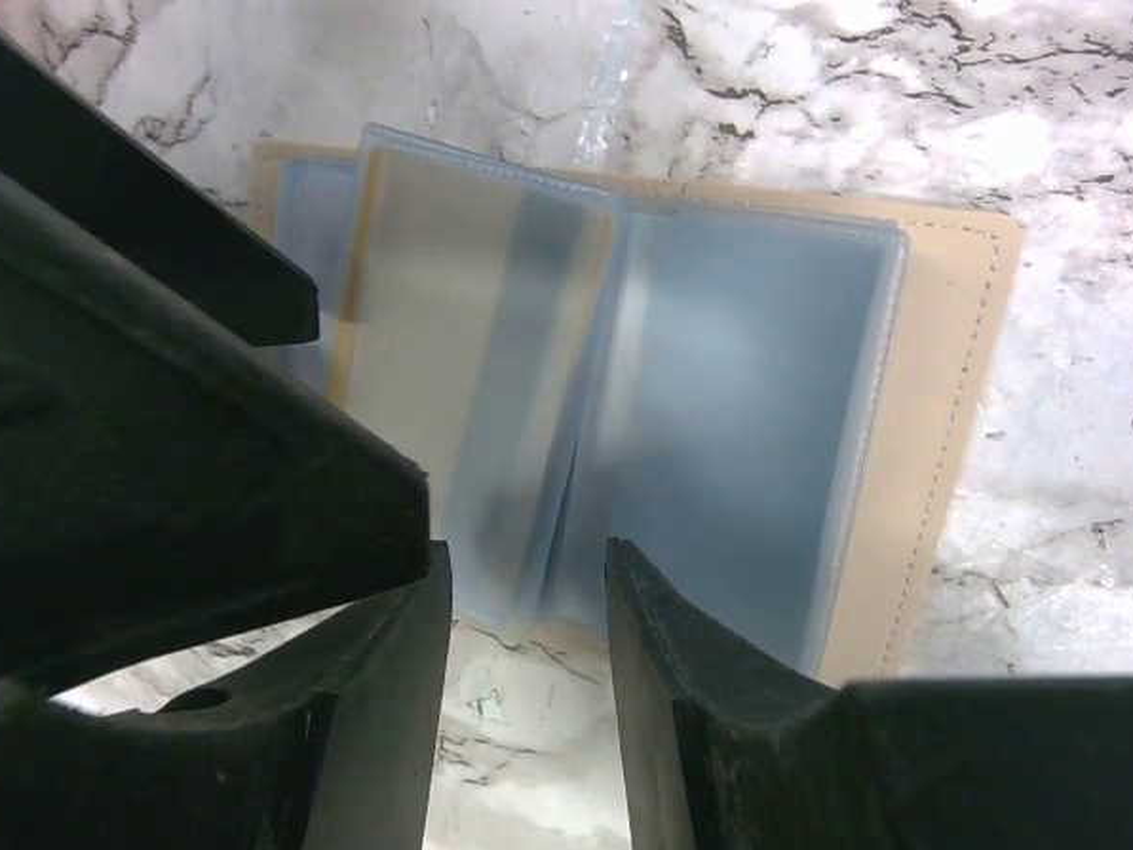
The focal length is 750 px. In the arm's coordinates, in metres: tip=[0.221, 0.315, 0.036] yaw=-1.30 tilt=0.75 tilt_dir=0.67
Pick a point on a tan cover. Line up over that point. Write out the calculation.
Tan cover: at (962, 251)
Where the gripper would land: (546, 542)
Offset right in the picture ≈ 0.077 m
Offset up in the picture ≈ 0.057 m
Picture right, in the arm's axes = (cos(yaw), sin(yaw)) = (cos(-1.30), sin(-1.30)) = (0.267, -0.964)
Picture up, in the arm's axes = (-sin(yaw), cos(yaw)) = (0.964, 0.267)
Move = offset right × picture right + offset up × picture up = 0.077 × (0.267, -0.964) + 0.057 × (0.964, 0.267) = (0.076, -0.059) m
New position = tip + move = (0.221, 0.315) + (0.076, -0.059) = (0.297, 0.256) m
Length of the move = √(0.076² + (-0.059)²) = 0.096 m
Lined up before the move (within 0.02 m)? 0.096 ≥ 0.02, so no
